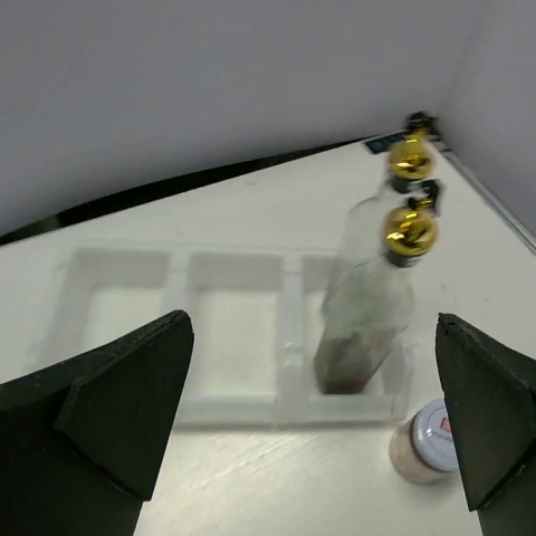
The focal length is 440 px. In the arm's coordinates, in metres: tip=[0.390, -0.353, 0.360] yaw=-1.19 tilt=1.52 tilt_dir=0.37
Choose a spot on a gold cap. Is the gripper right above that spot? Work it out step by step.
Gold cap: pixel (409, 156)
Spot straight below the gripper: (265, 494)
Error right in the image ≈ 0.075 m
Error up in the image ≈ 0.181 m
Image right, in the arm's axes = (cos(yaw), sin(yaw)) = (cos(-1.19), sin(-1.19)) = (0.372, -0.928)
Image up, in the arm's axes = (-sin(yaw), cos(yaw)) = (0.928, 0.372)
Move = error right × image right + error up × image up = 0.075 × (0.372, -0.928) + 0.181 × (0.928, 0.372) = (0.196, -0.002) m
New position = tip + move = (0.390, -0.353) + (0.196, -0.002) = (0.586, -0.355) m
Length of the move = √(0.196² + (-0.002)²) = 0.196 m
Lined up (within 0.02 m)? 0.196 ≥ 0.02, so no
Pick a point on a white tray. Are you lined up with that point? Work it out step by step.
White tray: pixel (250, 298)
Spot straight below the gripper: (265, 494)
Error right in the image ≈ -0.038 m
Error up in the image ≈ 0.215 m
Image right, in the arm's axes = (cos(yaw), sin(yaw)) = (cos(-1.19), sin(-1.19)) = (0.372, -0.928)
Image up, in the arm's axes = (-sin(yaw), cos(yaw)) = (0.928, 0.372)
Move = error right × image right + error up × image up = -0.038 × (0.372, -0.928) + 0.215 × (0.928, 0.372) = (0.185, 0.115) m
New position = tip + move = (0.390, -0.353) + (0.185, 0.115) = (0.575, -0.238) m
Length of the move = √(0.185² + 0.115²) = 0.218 m
Lined up (within 0.02 m)? 0.218 ≥ 0.02, so no
